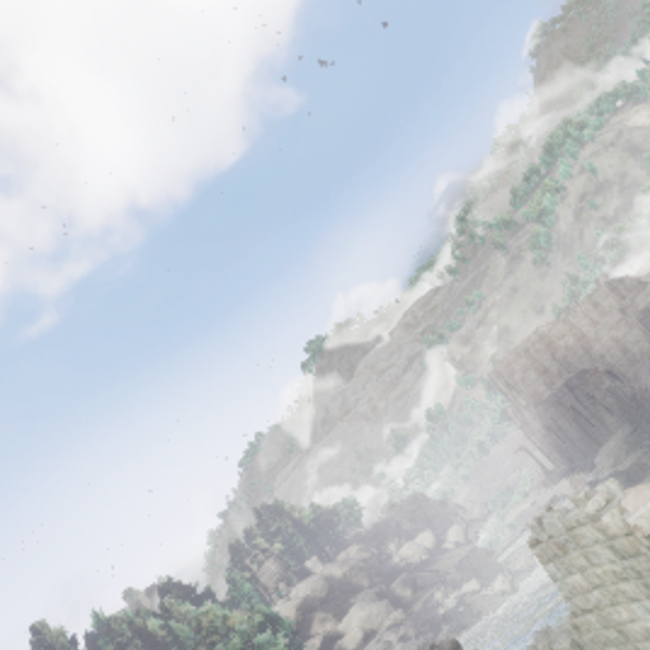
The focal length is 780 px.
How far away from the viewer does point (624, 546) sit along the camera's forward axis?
488 inches

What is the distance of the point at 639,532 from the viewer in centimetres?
1147

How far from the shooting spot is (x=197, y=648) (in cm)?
7891

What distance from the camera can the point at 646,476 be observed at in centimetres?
5323

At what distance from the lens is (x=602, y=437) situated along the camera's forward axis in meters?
68.2

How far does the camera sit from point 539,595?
162 ft

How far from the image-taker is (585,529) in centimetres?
1307
